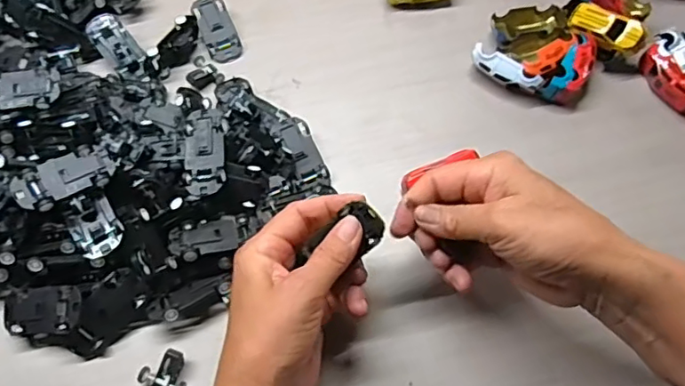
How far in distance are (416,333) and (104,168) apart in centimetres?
24.4

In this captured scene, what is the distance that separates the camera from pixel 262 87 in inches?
18.95

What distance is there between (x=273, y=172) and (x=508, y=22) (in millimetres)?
255

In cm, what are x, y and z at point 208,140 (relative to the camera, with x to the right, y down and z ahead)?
(-9.8, -3.8, 41.3)

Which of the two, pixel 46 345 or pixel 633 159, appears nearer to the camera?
pixel 46 345

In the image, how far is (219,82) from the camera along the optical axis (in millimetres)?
478

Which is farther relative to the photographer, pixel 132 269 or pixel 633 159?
pixel 633 159

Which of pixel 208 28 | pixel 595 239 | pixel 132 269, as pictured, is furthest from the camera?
pixel 208 28

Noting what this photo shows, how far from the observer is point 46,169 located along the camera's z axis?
0.381 m

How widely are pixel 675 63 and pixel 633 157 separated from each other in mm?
85

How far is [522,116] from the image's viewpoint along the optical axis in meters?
0.474

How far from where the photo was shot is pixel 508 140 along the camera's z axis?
466 mm

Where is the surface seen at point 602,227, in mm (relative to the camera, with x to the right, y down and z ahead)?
(139, 18, 305)

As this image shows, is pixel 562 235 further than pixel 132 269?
No

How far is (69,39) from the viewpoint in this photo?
0.491m

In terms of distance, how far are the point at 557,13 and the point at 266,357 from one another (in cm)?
39.2

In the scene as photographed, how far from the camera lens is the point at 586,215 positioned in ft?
1.009

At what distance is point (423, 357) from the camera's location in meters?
0.383

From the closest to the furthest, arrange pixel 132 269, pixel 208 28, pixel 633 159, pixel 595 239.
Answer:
pixel 595 239 → pixel 132 269 → pixel 633 159 → pixel 208 28

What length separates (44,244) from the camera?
14.93 inches

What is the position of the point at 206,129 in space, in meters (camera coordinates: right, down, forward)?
(-0.100, -0.047, 0.416)

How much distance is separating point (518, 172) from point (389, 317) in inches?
5.41

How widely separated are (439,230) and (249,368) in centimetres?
13.8
